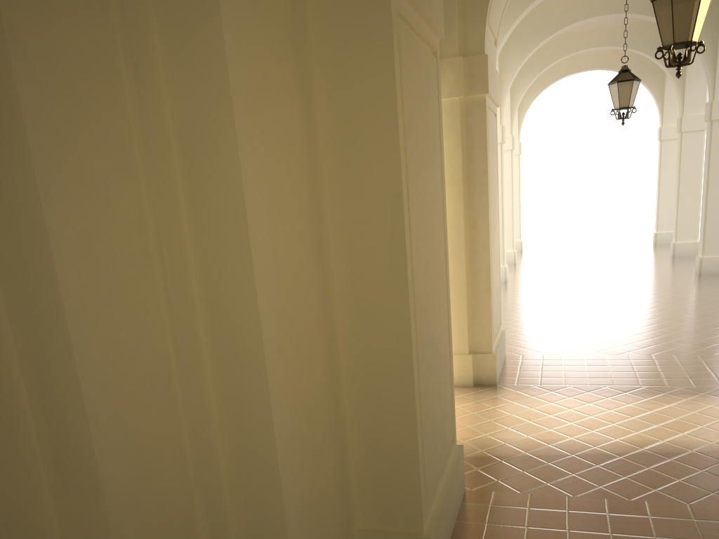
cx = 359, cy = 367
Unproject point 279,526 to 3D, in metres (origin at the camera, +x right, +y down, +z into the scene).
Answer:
(-0.40, 0.79, 3.04)

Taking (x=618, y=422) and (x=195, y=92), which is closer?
(x=195, y=92)

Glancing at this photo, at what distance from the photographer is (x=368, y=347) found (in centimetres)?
371

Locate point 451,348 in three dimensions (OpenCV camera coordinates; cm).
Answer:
(74, -15, 494)

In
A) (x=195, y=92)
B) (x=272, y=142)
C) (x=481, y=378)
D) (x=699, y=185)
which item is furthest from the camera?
(x=699, y=185)

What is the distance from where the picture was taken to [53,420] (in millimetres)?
2261

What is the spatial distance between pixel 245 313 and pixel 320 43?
5.32 feet

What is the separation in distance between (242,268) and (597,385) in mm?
6191

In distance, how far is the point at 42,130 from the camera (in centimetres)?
201

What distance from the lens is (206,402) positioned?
9.48ft

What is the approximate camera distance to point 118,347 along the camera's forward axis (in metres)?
2.36

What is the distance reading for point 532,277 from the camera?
55.8 feet

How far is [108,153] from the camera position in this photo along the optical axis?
2.31 metres

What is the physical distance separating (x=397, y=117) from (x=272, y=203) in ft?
3.09

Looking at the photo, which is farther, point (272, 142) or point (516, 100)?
point (516, 100)

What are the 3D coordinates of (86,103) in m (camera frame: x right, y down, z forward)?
(-0.98, -0.94, 2.20)

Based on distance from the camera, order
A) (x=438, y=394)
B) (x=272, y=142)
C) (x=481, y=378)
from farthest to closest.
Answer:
(x=481, y=378) > (x=438, y=394) > (x=272, y=142)

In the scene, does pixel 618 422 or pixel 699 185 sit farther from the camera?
pixel 699 185

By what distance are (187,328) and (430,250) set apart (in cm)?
195

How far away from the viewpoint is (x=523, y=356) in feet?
30.7

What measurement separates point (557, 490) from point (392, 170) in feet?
10.5

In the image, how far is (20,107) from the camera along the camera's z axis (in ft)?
6.35

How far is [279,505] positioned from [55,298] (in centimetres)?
144
